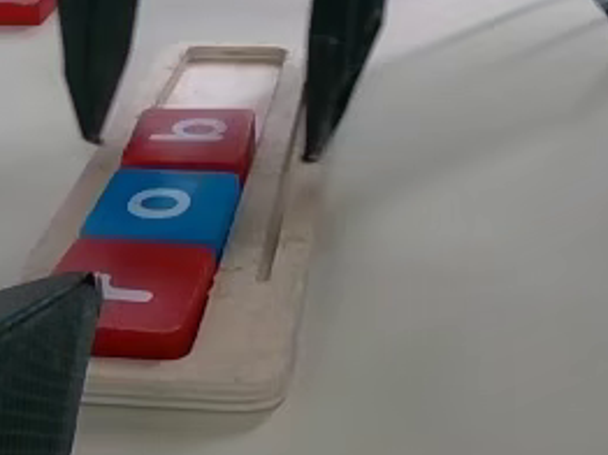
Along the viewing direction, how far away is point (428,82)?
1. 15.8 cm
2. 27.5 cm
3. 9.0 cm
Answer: 2.
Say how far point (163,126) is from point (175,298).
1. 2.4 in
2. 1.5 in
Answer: 1.
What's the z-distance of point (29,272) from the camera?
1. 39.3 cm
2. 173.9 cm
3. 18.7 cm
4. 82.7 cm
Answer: 3.
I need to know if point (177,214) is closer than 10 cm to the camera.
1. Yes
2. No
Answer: 2.
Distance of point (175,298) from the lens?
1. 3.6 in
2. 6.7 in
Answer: 2.
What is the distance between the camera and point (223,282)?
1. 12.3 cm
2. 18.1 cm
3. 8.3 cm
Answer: 2.
